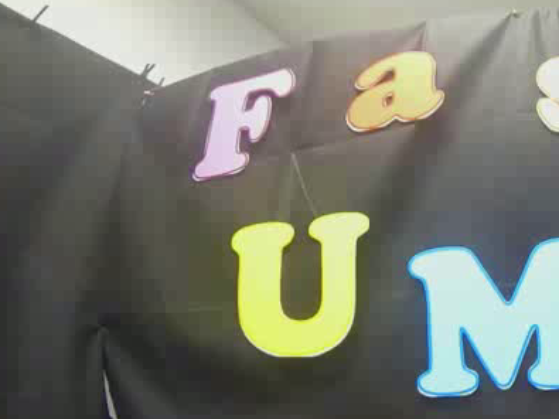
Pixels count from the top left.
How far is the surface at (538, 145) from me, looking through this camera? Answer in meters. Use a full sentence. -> The surface at (538, 145) lies at roughly 0.789 m from the camera.
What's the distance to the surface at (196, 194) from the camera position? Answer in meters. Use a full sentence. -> From the viewpoint of this photo, the surface at (196, 194) is 1.232 m away.
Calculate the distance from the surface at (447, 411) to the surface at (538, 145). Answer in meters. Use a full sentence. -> From the surface at (447, 411) to the surface at (538, 145) it is 0.601 m.
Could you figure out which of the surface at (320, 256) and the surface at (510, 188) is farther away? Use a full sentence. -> Of the surface at (320, 256) and the surface at (510, 188), the more remote from the camera is the surface at (320, 256).
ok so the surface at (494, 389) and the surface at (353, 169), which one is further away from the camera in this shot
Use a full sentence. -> Comparing the surface at (353, 169) and the surface at (494, 389), the more distant object is the surface at (353, 169).
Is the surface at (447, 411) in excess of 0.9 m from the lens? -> no
